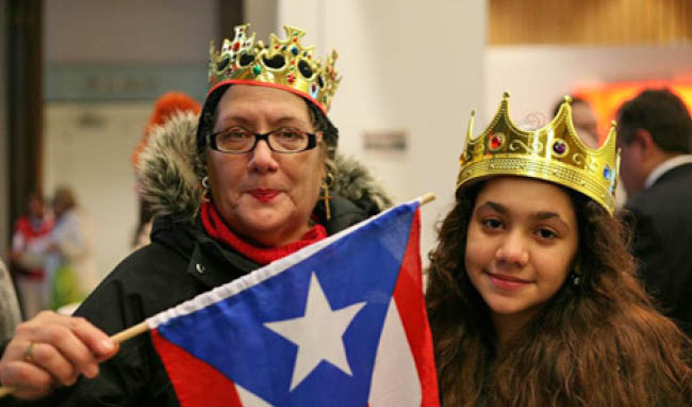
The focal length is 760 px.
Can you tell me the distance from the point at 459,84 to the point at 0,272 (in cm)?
264

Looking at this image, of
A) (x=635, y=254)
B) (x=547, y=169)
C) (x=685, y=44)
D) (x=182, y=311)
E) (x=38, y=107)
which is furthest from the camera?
(x=38, y=107)

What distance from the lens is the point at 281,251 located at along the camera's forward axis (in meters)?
1.84

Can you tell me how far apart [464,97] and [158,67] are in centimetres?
418

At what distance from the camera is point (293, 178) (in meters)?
1.82

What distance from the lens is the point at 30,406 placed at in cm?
137

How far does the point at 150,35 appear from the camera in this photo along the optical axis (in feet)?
23.4

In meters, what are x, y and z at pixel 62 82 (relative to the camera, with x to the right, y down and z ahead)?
(-2.82, -1.20, 7.60)

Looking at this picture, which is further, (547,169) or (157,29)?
(157,29)

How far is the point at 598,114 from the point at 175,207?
442cm

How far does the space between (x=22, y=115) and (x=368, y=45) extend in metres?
4.39

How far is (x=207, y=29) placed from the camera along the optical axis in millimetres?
6883

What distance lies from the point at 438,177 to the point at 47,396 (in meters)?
2.79

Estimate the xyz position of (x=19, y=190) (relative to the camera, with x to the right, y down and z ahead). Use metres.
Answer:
(-3.01, -0.12, 7.07)

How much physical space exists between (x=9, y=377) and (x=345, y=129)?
2.78m

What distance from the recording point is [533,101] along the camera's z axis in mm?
5344

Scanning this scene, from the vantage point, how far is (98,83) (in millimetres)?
7586

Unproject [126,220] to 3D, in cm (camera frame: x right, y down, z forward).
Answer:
(-234, 18, 814)

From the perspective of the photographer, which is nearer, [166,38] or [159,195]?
[159,195]

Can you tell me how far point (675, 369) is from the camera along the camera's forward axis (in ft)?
5.60

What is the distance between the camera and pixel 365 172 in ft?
7.30

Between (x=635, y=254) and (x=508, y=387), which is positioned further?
(x=635, y=254)

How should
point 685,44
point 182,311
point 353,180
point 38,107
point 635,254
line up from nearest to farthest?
1. point 182,311
2. point 353,180
3. point 635,254
4. point 685,44
5. point 38,107
